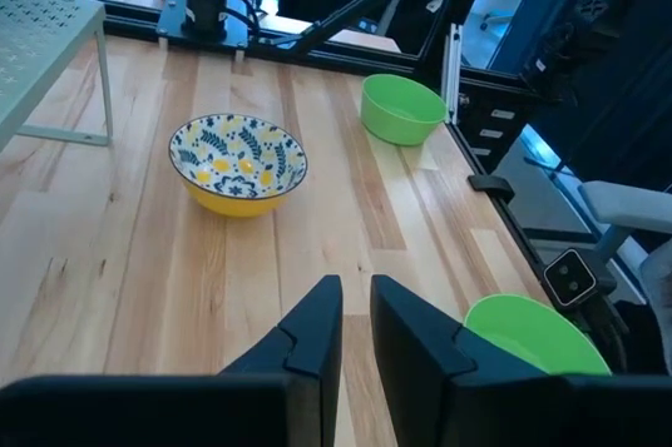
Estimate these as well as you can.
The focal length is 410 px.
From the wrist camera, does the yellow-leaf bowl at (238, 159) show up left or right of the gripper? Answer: left
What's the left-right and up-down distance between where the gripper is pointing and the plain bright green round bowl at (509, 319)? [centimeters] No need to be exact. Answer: right 15 cm, down 14 cm
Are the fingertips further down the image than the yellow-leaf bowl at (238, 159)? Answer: yes
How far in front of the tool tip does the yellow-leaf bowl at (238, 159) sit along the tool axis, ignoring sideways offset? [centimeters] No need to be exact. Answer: 31 cm
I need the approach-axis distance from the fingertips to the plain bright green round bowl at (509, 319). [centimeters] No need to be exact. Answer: 20 cm
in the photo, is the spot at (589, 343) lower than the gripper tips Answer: yes
